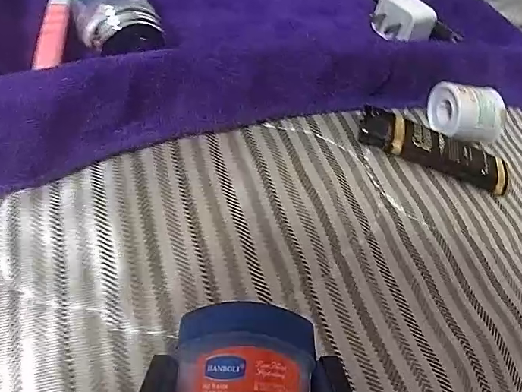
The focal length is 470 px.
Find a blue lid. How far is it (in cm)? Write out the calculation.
Pixel: (224, 317)
Endpoints: (181, 318), (313, 333)
Span in the image = √((313 - 181)² + (333 - 318)²) = 133 px
Actual span ≈ 3.4 cm
Depth = focal length × actual span / span in the image = 470 × 3.4 / 133 = 12.0 cm
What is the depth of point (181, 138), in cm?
18.5
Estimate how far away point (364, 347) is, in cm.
14.3
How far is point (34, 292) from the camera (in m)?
0.136
